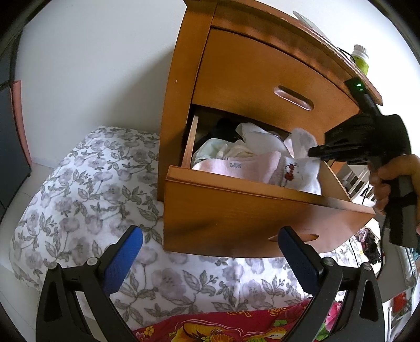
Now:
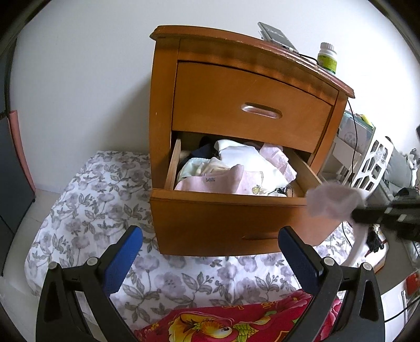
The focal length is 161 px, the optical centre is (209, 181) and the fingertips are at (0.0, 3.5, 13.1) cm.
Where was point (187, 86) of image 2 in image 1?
[217, 55]
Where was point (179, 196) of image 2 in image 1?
[203, 180]
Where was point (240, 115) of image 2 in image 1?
[271, 98]
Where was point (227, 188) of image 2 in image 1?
[257, 177]
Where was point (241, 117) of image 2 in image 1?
[272, 101]
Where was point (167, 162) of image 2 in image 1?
[180, 140]
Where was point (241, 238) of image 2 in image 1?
[267, 239]
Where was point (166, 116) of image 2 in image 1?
[187, 86]
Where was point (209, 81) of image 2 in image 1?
[243, 55]
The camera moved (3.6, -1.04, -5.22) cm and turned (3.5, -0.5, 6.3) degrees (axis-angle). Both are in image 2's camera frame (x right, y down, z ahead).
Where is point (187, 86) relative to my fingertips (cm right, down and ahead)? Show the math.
Match in image 1: (217, 55)
Lens distortion: too large to triangulate
Estimated depth ≈ 27.0 cm
Right of the camera ≈ -4.3 cm
Down from the camera ≈ -18.2 cm
From the fingertips = (right, down, depth) - fingertips = (-4.3, -18.2, 27.0) - (0.0, 3.5, 13.1) = (-4.3, -21.7, 13.9) cm
If I closed now, would that point be between the fingertips? no
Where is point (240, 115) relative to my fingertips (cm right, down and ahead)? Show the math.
Match in image 1: (271, 98)
Lens distortion: too large to triangulate
Estimated depth ≈ 31.5 cm
Right of the camera ≈ 6.6 cm
Down from the camera ≈ -13.8 cm
From the fingertips = (right, down, depth) - fingertips = (6.6, -13.8, 31.5) - (0.0, 3.5, 13.1) = (6.6, -17.3, 18.4) cm
If I closed now, would that point be between the fingertips? no
